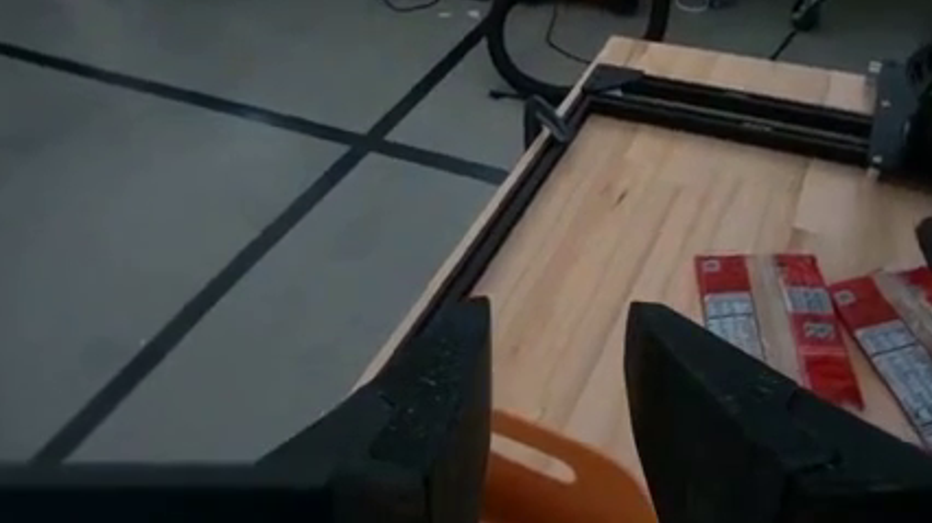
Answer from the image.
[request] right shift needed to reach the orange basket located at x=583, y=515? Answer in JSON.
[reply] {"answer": true}
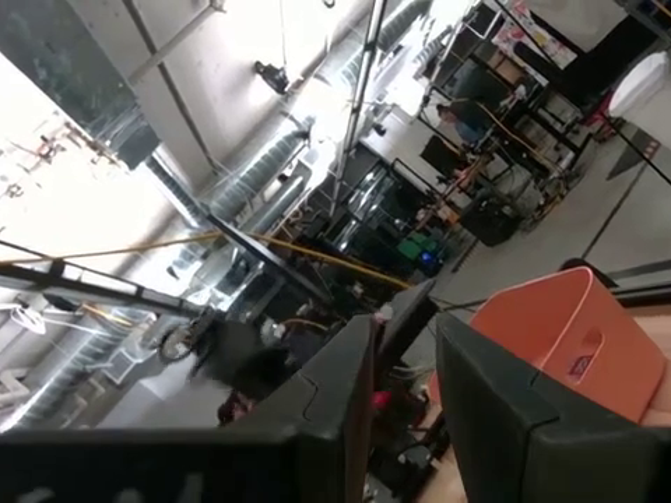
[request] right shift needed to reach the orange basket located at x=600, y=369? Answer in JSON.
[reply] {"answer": true}
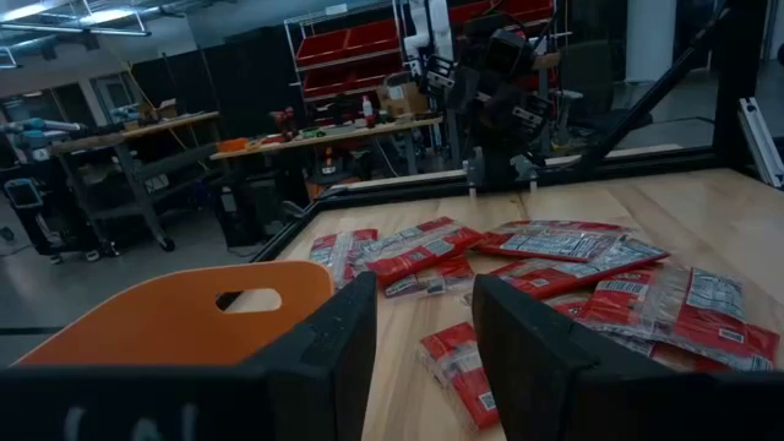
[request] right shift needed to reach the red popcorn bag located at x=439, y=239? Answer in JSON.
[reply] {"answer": true}
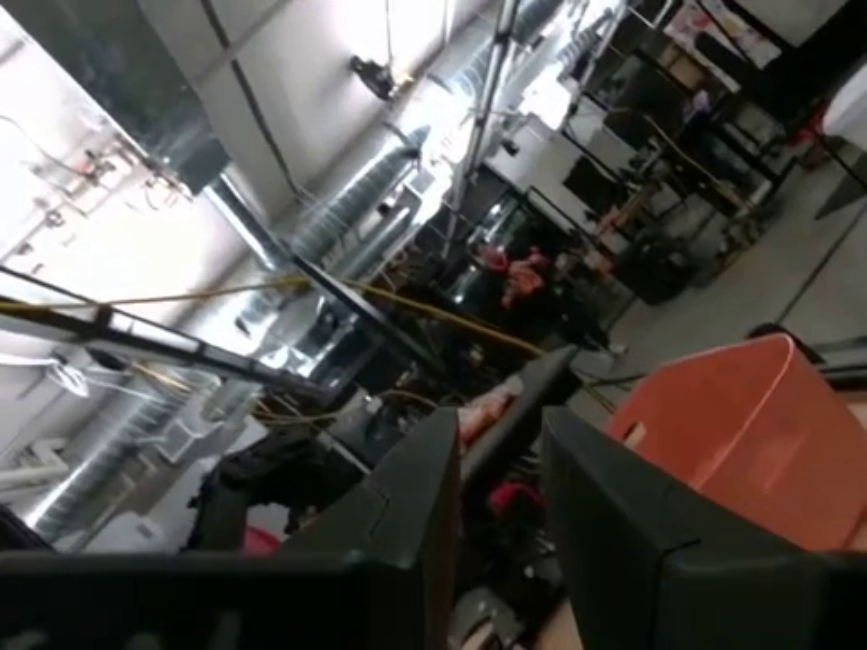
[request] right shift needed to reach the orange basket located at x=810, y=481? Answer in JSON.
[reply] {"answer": true}
